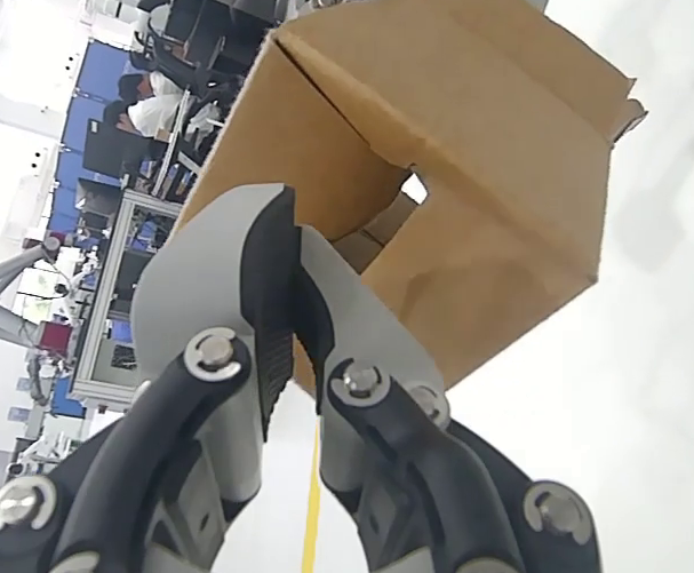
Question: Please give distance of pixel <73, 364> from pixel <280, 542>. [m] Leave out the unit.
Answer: 1.50

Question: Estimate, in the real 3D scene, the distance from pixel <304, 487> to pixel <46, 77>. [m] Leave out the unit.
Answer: 7.58

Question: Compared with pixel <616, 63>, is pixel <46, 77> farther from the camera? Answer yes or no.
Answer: yes

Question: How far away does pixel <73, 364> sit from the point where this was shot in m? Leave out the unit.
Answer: 2.90

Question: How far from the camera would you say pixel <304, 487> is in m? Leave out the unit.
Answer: 2.19

